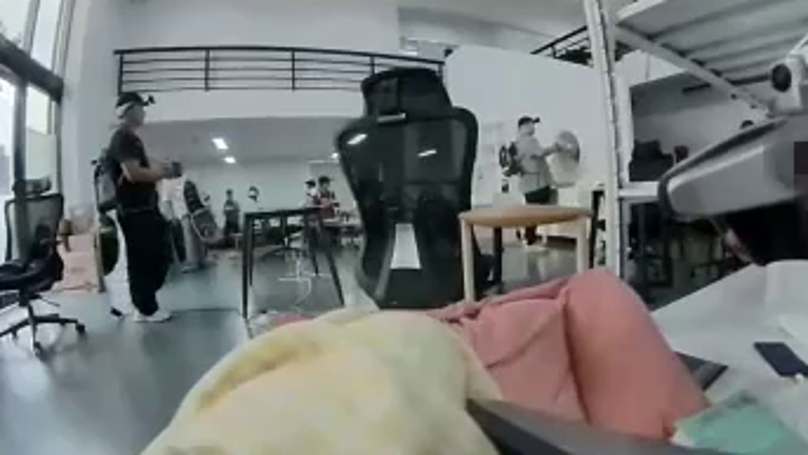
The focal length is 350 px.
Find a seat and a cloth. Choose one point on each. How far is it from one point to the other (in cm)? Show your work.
Seat: pixel (408, 159), depth ≈ 118.6 cm
Cloth: pixel (575, 347), depth ≈ 60.1 cm
Difference in the image plane ≈ 55.4 cm
Depth difference = 118.6 - 60.1 = 58.5 cm
Total distance = √(difference in the image plane² + depth difference²) = √(55.4² + 58.5²) = 80.6 cm
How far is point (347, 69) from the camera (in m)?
6.24
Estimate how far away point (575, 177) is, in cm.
441.8
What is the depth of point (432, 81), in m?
1.15
